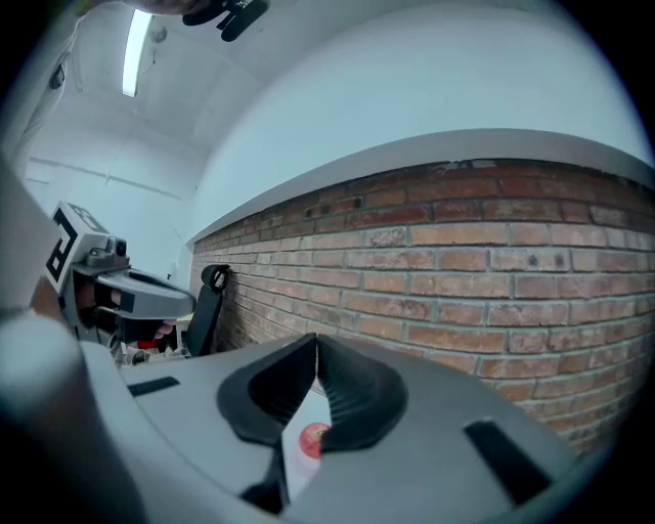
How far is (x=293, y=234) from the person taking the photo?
1.964ft

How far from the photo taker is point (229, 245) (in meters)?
0.969

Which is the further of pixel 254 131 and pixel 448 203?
pixel 254 131

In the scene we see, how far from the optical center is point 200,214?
1232 mm

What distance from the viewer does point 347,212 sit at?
46.7 centimetres

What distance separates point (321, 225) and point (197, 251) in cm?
200.0

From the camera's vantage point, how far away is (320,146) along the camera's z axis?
14.89 inches

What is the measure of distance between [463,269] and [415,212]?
0.589 ft

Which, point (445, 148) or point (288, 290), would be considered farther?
point (288, 290)

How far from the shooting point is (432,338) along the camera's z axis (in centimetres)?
28.8

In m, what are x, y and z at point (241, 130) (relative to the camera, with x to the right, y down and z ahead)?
(-0.716, -1.119, 0.990)

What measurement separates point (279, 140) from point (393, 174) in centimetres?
47.1

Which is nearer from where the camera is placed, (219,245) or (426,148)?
(426,148)

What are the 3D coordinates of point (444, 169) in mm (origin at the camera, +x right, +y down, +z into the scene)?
(314, -240, 309)

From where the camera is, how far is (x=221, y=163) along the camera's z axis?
110.4 cm

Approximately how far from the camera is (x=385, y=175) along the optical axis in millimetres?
406

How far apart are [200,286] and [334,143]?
1.750 metres
